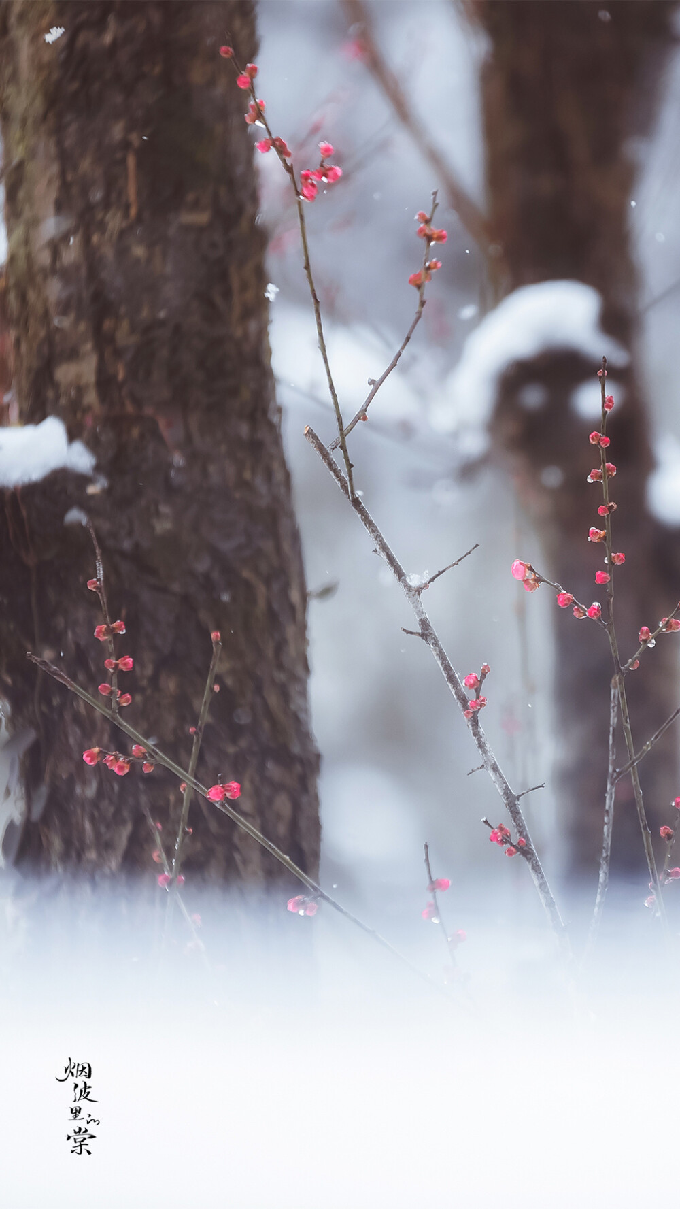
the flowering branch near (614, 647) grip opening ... 3.5 inches
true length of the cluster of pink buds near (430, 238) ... 1.7 inches
